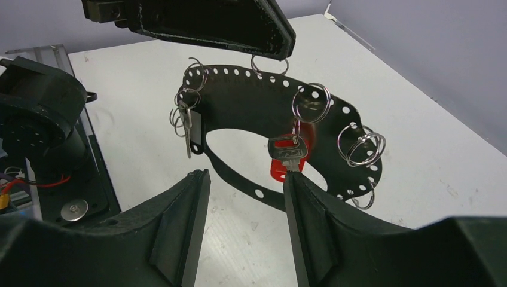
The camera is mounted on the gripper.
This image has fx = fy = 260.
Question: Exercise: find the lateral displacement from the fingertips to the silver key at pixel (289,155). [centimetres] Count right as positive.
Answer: +2.8

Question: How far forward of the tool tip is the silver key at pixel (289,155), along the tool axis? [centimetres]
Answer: 2.1

